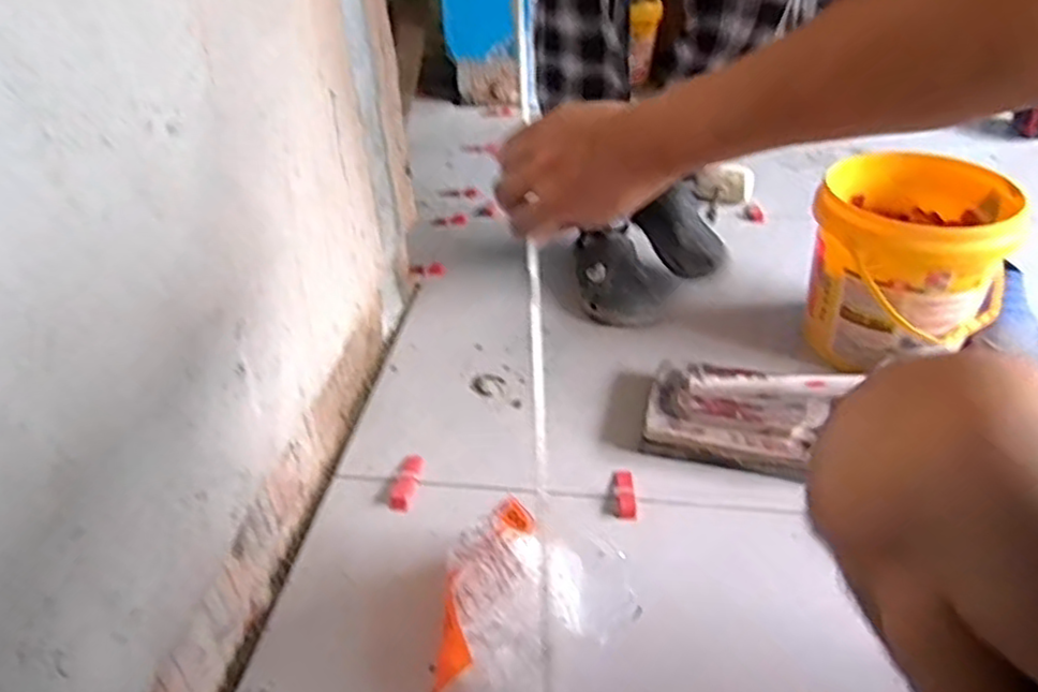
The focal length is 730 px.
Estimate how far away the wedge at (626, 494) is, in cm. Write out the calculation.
Edges: (622, 469), (627, 519)
Real span ≈ 6.0 cm
Apparent span = √((627 - 622)² + (519 - 469)²) = 50 px
Distance from the camera = focal length · real span / apparent span = 730 · 6.0 / 50 = 87.6 cm
